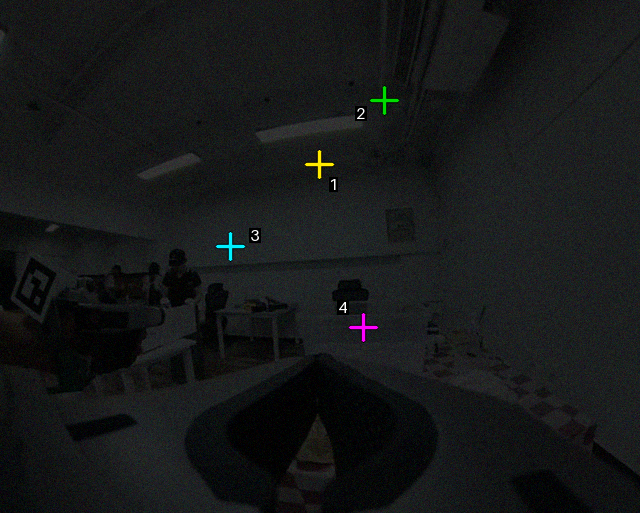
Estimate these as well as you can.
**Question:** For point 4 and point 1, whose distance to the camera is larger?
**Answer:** point 1

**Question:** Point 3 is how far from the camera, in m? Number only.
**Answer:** 3.75

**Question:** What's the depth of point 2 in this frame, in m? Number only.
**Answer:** 2.07

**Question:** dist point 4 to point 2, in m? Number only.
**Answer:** 2.56

